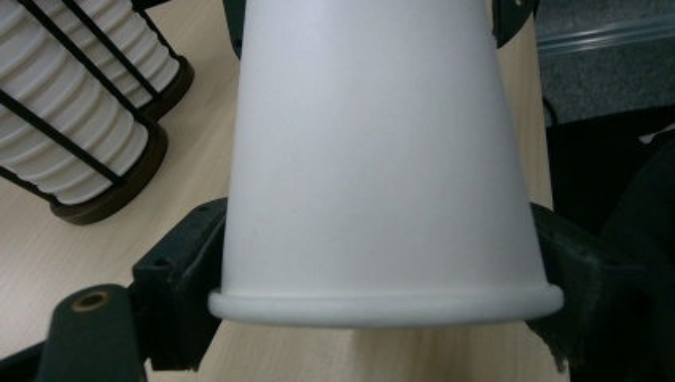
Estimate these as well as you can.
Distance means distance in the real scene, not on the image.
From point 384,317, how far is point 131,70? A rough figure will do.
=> 325 mm
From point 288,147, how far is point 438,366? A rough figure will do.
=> 111 mm
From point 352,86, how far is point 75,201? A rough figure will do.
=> 280 mm
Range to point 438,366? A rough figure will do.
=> 129 mm
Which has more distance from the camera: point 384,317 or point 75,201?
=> Point 75,201
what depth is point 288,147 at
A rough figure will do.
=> 62 mm
